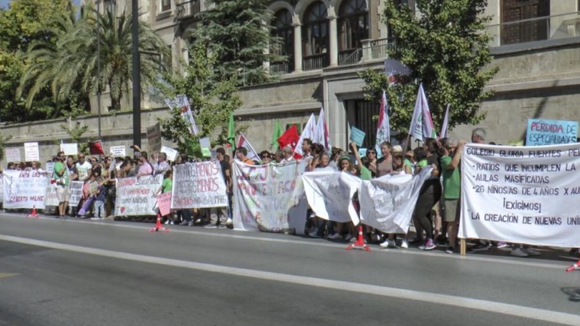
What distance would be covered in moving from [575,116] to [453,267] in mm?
10310

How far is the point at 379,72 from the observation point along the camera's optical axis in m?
18.3

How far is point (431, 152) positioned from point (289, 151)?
4.05 metres

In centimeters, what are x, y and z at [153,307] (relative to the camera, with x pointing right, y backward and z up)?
(-142, -723, -151)

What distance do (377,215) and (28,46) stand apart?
3519 cm

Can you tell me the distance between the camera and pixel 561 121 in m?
15.3

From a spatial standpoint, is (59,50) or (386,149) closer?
(386,149)

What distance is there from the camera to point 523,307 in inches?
268

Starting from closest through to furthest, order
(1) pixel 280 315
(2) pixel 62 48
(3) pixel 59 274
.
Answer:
(1) pixel 280 315 → (3) pixel 59 274 → (2) pixel 62 48

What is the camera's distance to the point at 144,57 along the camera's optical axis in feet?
115

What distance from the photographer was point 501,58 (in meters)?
19.4

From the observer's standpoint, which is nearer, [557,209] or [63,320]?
[63,320]

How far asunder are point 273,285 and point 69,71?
28222 mm

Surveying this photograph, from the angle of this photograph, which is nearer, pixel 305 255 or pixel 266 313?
pixel 266 313

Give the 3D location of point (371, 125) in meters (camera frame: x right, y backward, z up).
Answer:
(2.86, -24.71, 1.31)

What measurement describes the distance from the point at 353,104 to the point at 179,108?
659 centimetres

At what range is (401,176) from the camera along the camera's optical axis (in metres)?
12.1

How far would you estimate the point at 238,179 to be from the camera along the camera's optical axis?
15.6 meters

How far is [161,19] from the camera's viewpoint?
142 feet

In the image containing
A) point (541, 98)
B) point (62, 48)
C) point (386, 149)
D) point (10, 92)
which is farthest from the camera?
point (10, 92)

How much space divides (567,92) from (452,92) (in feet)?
10.4

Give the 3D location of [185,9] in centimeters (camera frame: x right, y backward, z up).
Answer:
(-612, -4107, 901)

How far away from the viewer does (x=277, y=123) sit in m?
21.0
